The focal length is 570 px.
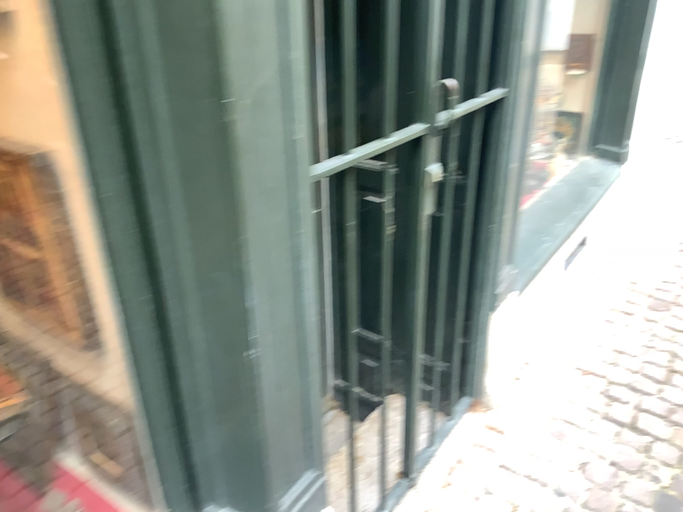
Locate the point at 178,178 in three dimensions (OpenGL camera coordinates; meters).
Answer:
(-0.21, 0.11, -0.78)

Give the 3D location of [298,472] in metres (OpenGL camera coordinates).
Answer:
(-0.07, -0.40, -1.06)

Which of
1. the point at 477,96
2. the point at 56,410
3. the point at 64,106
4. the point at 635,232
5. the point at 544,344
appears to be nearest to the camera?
the point at 64,106

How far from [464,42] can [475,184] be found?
1.24 feet

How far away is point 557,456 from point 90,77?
1.70m

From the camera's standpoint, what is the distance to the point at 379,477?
1.65m

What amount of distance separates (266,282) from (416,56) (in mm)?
944

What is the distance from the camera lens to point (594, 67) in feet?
9.59

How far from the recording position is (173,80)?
0.71m

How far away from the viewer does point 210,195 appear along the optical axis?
2.52ft

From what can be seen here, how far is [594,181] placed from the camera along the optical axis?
2.80 meters

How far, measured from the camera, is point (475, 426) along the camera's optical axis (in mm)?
1908

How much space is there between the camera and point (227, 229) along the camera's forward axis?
2.55ft

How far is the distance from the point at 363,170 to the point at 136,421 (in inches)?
24.3

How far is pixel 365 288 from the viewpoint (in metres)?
1.24

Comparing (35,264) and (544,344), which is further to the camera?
(544,344)

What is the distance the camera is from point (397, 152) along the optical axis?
3.79ft

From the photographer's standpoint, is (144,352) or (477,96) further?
(477,96)

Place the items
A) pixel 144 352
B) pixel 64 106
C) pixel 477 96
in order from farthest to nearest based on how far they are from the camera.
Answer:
pixel 477 96
pixel 144 352
pixel 64 106

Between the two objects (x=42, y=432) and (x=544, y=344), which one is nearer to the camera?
(x=42, y=432)

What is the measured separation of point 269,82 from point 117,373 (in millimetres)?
576

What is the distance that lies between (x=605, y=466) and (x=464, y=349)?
1.79ft

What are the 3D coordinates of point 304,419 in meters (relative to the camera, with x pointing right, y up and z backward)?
(-0.06, -0.29, -1.03)
